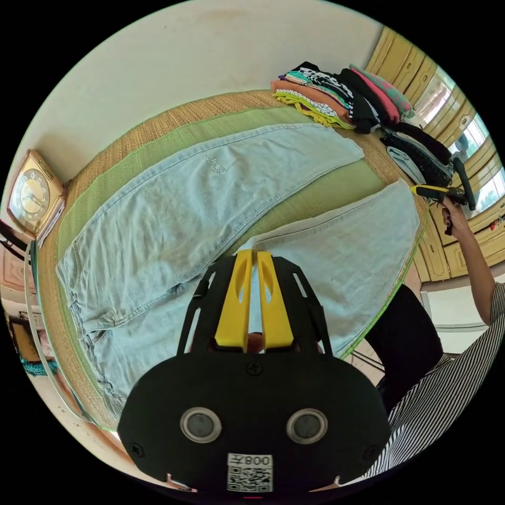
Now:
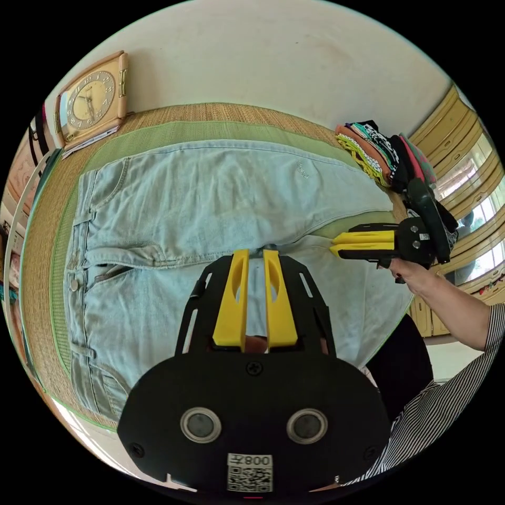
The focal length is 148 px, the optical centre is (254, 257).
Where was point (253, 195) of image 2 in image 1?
[162, 234]
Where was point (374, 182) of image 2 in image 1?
[332, 130]
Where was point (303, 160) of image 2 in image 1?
[218, 152]
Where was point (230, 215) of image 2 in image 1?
[144, 269]
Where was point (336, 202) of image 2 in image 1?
[268, 184]
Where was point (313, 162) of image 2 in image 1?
[231, 147]
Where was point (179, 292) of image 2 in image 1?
[135, 339]
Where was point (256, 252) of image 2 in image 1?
[169, 295]
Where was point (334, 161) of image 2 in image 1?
[266, 128]
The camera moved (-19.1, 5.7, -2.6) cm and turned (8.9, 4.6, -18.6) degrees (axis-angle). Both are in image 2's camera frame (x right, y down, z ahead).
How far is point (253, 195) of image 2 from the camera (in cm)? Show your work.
Same point in image 1: (162, 234)
Lens distortion: too large to triangulate
Depth by eye ≈ 29.2 cm
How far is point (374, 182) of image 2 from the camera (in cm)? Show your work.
Same point in image 1: (332, 130)
Lens distortion: too large to triangulate
Depth by eye ≈ 55.4 cm
